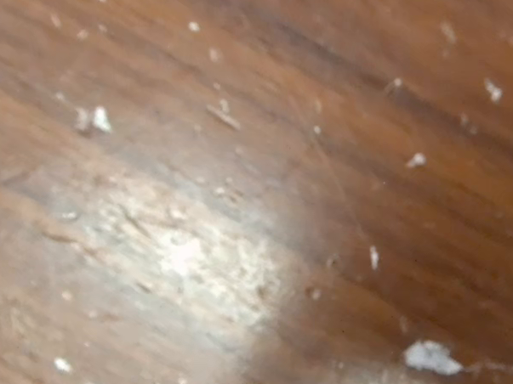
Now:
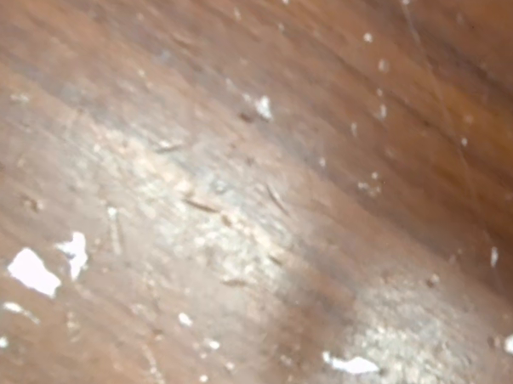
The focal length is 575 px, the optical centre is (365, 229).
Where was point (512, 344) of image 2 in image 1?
[413, 356]
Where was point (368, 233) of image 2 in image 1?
[234, 245]
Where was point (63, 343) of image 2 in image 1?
out of view
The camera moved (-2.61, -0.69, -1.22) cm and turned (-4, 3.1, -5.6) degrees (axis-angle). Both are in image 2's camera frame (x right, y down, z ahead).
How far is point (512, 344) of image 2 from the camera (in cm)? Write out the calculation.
Same point in image 1: (413, 356)
Lens distortion: small, but non-square pixels can throw off triangulation
Estimated depth ≈ 10.7 cm
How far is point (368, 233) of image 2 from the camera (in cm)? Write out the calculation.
Same point in image 1: (234, 245)
Lens distortion: small
Without the rotation = (234, 245) rotated by (4, -3.1, 5.6) degrees = (202, 190)
Shift in x = 202 − 368 = -166 px
Pixels from centre = 202 − 365 = -163 px
Depth = (focal length × move right − pixels from centre × move ahead) / shift = (575 × (-2.61) − (-163) × (-1.22)) / (-166) = (-1500.75 − 198.86) / (-166) = -1699.61 / (-166) = 10.2 cm
